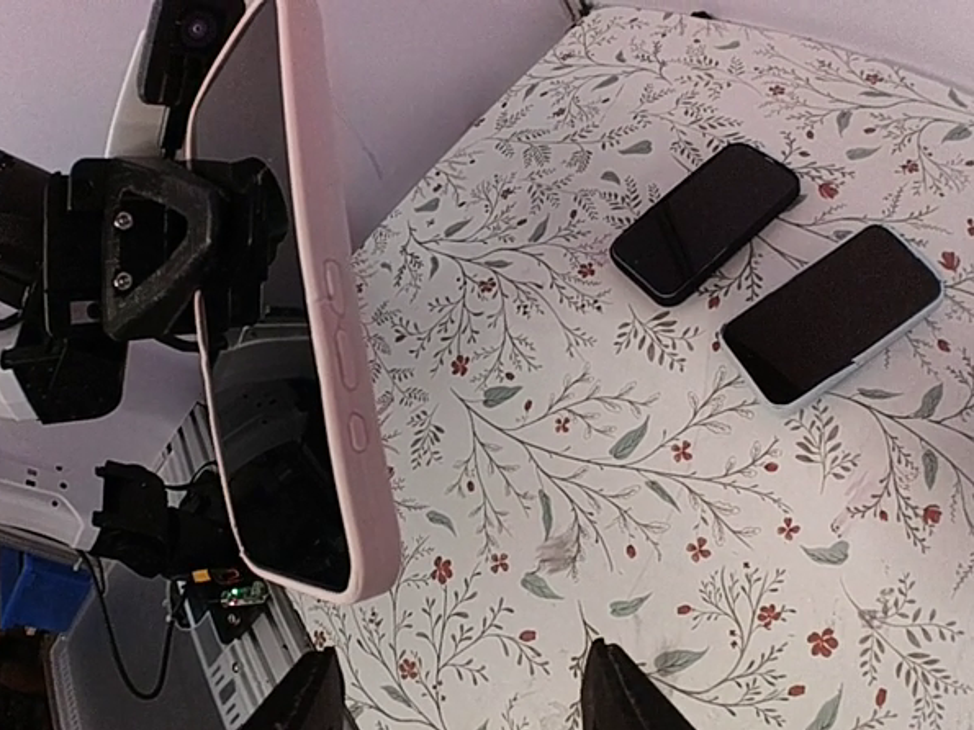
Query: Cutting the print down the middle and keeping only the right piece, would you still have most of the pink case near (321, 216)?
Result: no
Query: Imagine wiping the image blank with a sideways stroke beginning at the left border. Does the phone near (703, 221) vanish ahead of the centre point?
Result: no
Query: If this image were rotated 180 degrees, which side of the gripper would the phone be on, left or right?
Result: left
